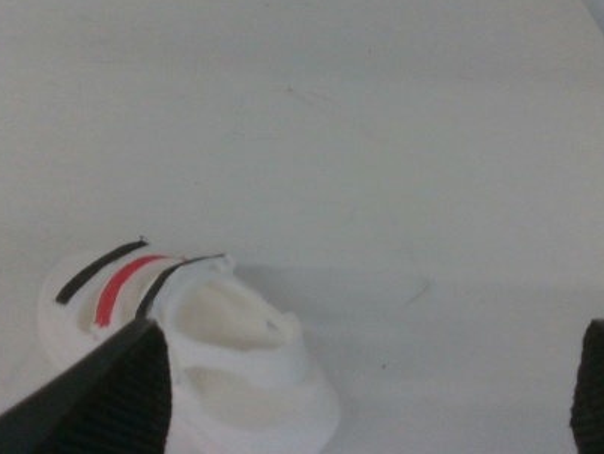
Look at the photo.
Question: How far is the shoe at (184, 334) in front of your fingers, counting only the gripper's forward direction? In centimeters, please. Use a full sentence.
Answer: Depth-wise, along the approach, the shoe at (184, 334) lies in front of the fingers by 10.2 centimeters.

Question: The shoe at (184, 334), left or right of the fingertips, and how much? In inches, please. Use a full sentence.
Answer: In the left-right direction, the shoe at (184, 334) is displaced from the claw by 2.4 inches left.

